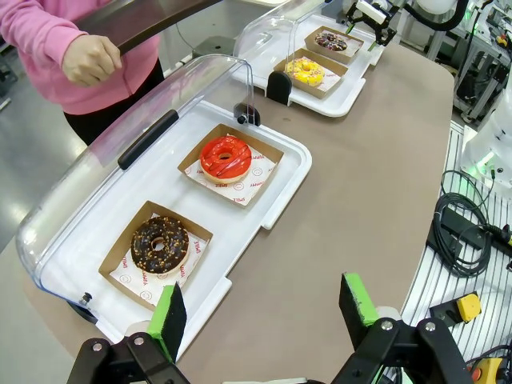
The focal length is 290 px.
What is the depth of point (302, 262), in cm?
44.1
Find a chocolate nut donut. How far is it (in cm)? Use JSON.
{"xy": [161, 240], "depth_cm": 41.9}
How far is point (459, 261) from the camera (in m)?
0.57
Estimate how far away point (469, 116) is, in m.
1.94
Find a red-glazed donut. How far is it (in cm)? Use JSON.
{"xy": [226, 156], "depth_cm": 50.3}
